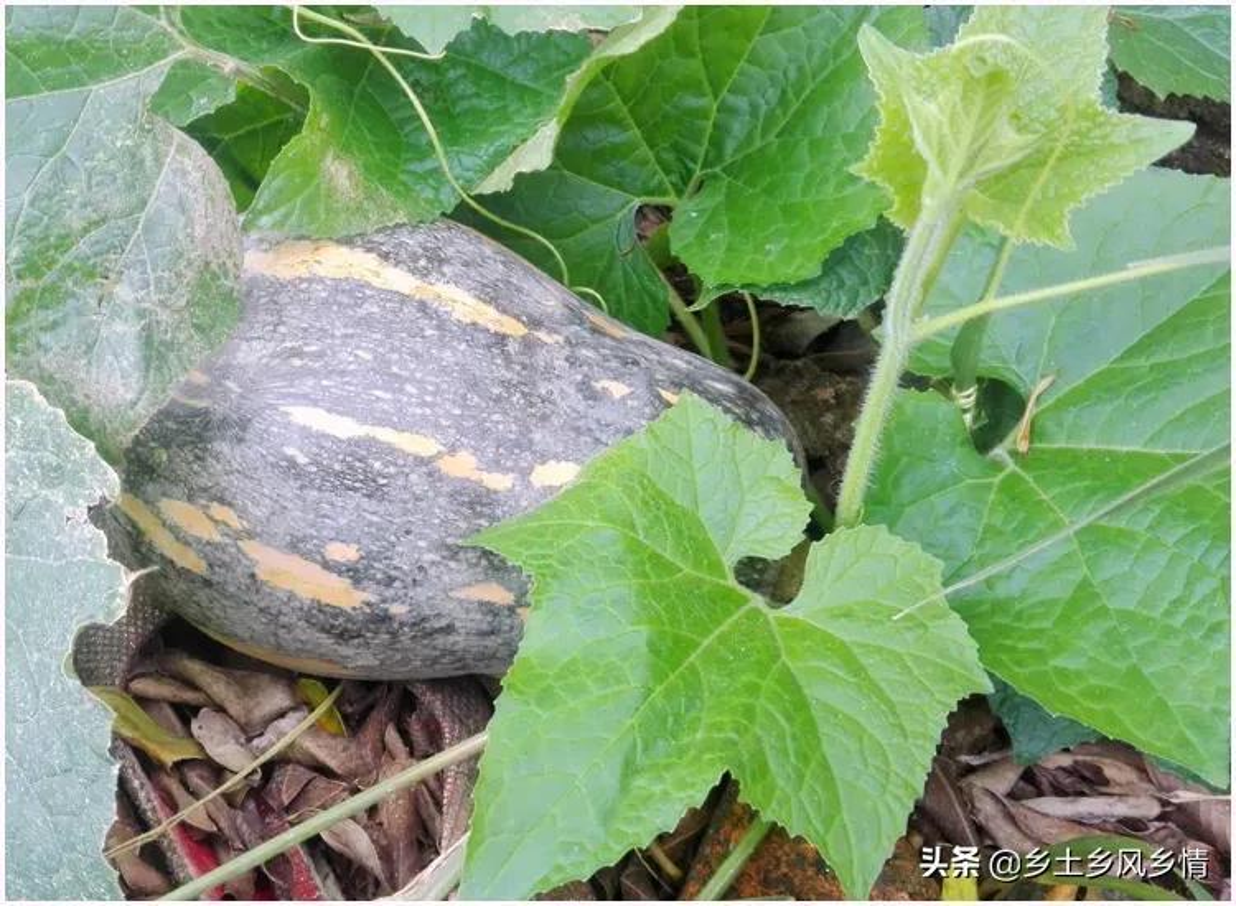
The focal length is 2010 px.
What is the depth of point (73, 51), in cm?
80.9
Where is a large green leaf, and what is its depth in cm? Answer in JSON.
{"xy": [716, 152], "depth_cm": 91.4}
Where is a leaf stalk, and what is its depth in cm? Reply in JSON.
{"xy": [897, 348], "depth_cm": 77.5}
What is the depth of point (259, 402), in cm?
80.9
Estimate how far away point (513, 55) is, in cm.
86.9
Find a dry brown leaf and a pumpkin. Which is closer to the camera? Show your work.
Dry brown leaf: at (1096, 807), depth ≈ 90.6 cm
Pumpkin: at (386, 450), depth ≈ 80.8 cm
Comparison: 80.8 < 90.6
Answer: pumpkin
